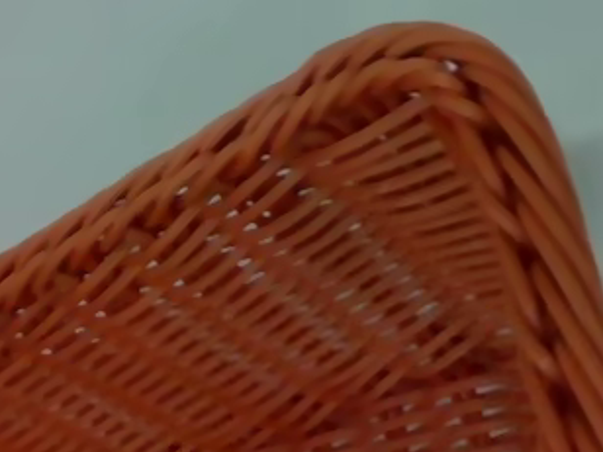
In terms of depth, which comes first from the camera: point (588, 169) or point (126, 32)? Point (588, 169)
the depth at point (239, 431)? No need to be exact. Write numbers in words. Thirty-five centimetres
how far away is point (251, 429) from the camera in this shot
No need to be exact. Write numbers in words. Thirty-five centimetres
